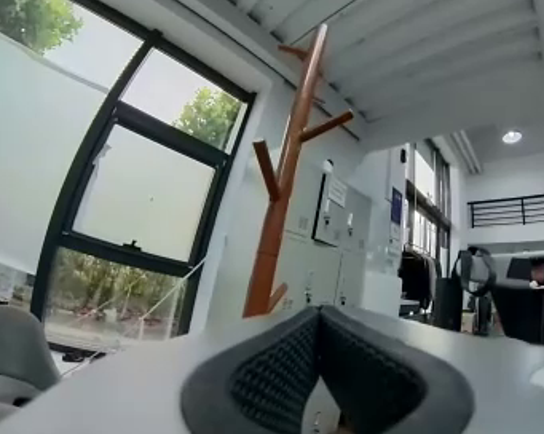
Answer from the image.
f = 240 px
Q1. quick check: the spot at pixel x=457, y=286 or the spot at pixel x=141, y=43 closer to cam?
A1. the spot at pixel x=457, y=286

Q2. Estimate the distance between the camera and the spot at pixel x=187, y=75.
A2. 5.7 feet

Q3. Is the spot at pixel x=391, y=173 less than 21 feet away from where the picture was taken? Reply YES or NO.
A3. YES

